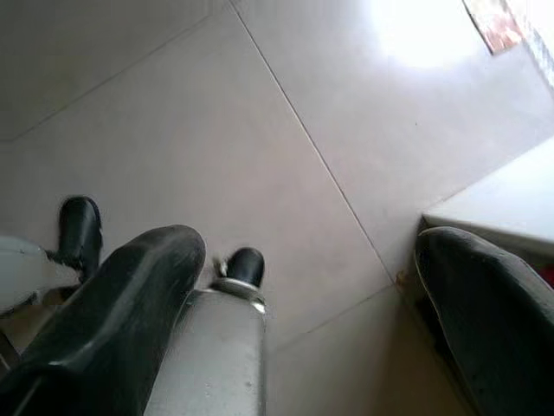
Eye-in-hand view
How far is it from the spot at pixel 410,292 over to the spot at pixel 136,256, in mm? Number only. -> 672
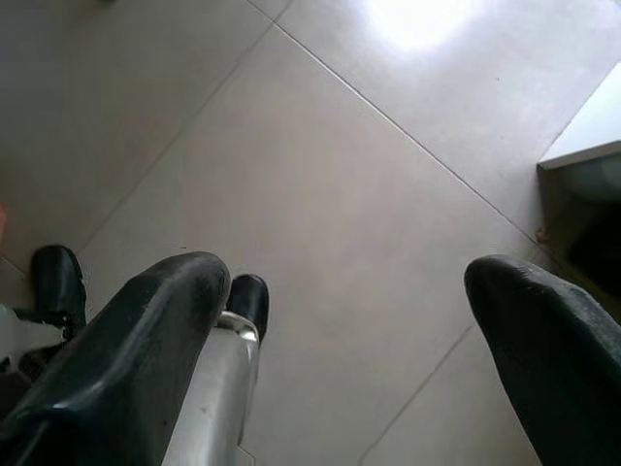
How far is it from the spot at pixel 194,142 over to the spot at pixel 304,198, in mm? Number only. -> 207
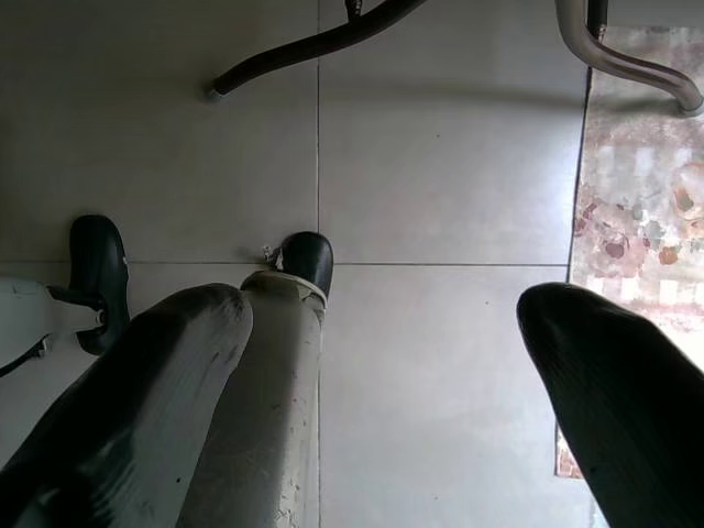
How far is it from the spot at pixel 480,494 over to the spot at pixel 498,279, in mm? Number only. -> 328
